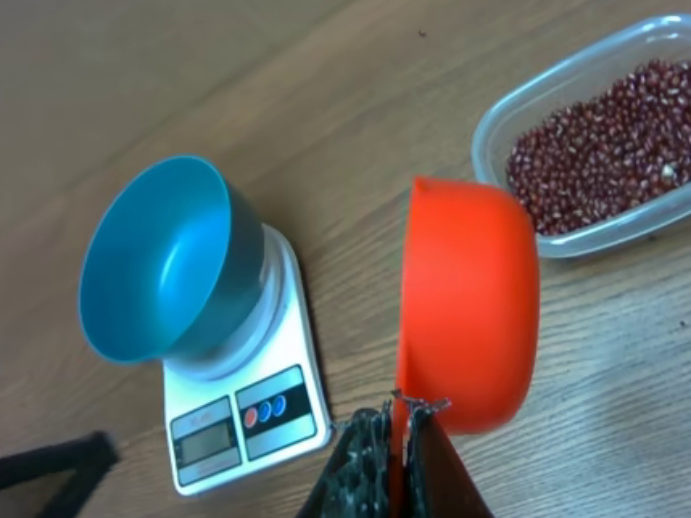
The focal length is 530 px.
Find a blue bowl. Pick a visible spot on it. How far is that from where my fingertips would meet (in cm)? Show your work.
Where the fingertips would meet: at (407, 438), depth ≈ 9.5 cm
Blue bowl: at (171, 288), depth ≈ 46.6 cm
Ahead = object depth − fingertip depth = 46.6 − 9.5 = 37.1 cm
Right of the fingertips ≈ -21.1 cm
Down from the fingertips ≈ 0.3 cm
Total distance = √(ahead² + right² + down²) = √(37.1² + (-21.1)² + 0.3²) = 42.7 cm
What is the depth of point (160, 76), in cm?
58.8
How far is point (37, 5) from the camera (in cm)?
49.3
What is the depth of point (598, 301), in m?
0.34
